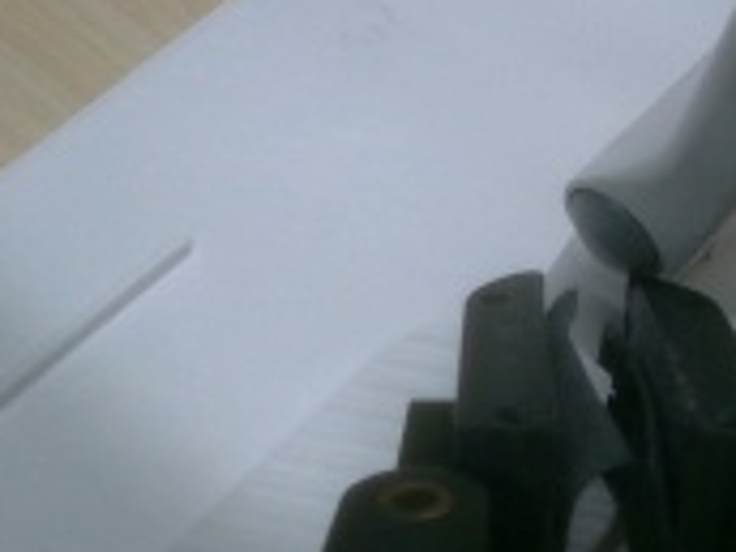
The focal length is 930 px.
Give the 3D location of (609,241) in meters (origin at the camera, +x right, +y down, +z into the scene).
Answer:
(0.023, -0.003, 0.087)

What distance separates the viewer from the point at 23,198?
16.0cm

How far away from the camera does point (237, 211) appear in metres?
0.149

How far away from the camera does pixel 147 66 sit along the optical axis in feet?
0.561

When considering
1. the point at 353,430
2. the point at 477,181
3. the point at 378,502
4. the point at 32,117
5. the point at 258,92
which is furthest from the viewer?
the point at 32,117

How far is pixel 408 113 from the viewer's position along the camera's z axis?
15.2 cm

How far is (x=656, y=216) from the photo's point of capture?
81mm

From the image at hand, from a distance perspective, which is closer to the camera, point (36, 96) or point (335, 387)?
point (335, 387)

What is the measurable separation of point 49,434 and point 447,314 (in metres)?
0.057

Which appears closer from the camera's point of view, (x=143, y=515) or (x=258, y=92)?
(x=143, y=515)

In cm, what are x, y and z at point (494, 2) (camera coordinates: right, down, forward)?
(2.2, -4.8, 16.1)

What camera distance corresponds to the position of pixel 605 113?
0.142 metres

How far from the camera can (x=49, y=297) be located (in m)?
0.148

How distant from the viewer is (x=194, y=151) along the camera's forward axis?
0.517 ft

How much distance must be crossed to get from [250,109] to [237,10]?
0.081ft

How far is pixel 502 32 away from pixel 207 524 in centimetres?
9.3

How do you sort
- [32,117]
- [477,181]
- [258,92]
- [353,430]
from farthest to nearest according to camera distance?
[32,117]
[258,92]
[477,181]
[353,430]

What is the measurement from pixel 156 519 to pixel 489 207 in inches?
2.48

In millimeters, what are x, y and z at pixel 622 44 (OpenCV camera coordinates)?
(42, -38, 149)

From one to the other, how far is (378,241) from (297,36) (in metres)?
0.048

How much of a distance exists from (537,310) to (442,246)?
0.045 metres

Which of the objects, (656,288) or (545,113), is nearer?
(656,288)

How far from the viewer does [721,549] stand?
7.1 cm
